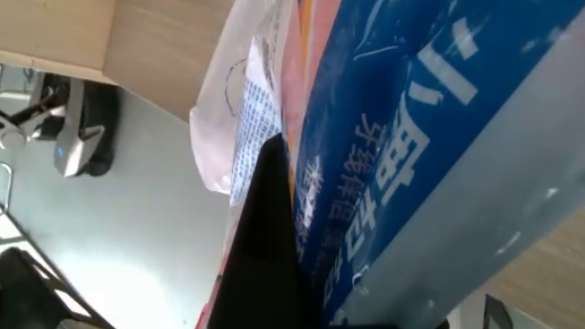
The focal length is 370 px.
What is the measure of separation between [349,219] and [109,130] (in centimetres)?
199.2

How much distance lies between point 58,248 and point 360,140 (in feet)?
8.55

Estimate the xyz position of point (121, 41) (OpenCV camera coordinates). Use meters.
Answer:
(-0.293, -0.212, 0.620)

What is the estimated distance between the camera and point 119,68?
623mm

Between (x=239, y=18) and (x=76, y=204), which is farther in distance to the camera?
(x=76, y=204)

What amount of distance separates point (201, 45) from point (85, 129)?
1462 millimetres

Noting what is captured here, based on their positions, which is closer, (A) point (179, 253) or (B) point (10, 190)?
(A) point (179, 253)

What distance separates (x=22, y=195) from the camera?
2483mm

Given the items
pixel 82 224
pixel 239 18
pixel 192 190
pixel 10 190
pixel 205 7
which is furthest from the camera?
pixel 10 190

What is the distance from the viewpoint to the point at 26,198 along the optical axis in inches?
96.29

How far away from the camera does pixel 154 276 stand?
168.1 centimetres

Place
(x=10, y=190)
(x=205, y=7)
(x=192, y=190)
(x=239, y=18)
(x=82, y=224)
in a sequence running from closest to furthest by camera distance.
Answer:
(x=239, y=18) < (x=205, y=7) < (x=192, y=190) < (x=82, y=224) < (x=10, y=190)

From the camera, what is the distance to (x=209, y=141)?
0.36 metres

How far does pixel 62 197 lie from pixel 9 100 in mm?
729

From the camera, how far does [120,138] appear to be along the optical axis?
6.090 feet

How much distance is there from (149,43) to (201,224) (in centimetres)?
107.3

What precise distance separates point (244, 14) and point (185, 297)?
4.831 feet

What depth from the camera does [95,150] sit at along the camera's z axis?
1.78 meters

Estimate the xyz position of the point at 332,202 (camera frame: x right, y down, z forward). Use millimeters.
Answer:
(8, 8, 73)

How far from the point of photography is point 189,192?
1582 millimetres

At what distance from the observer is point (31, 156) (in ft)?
7.95

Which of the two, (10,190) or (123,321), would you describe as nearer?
(123,321)

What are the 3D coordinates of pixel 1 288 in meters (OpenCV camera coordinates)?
(-0.377, 0.162, 0.450)
